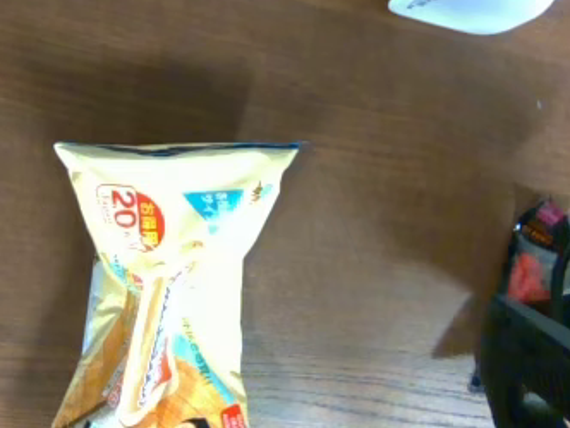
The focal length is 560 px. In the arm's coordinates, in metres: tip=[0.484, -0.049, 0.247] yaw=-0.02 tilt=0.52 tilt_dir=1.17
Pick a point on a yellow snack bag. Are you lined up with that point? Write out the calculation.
Yellow snack bag: at (177, 200)
Going straight down, the gripper lands at: (128, 210)
Gap right in the image ≈ 0.026 m
Gap up in the image ≈ 0.005 m
Image right, in the arm's axes = (cos(yaw), sin(yaw)) = (cos(-0.02), sin(-0.02)) = (1.000, -0.020)
Image up, in the arm's axes = (-sin(yaw), cos(yaw)) = (0.020, 1.000)
Move = gap right × image right + gap up × image up = 0.026 × (1.000, -0.020) + 0.005 × (0.020, 1.000) = (0.026, 0.004) m
New position = tip + move = (0.484, -0.049) + (0.026, 0.004) = (0.510, -0.045) m
Length of the move = √(0.026² + 0.004²) = 0.026 m
Lined up (within 0.02 m)? 0.026 ≥ 0.02, so no
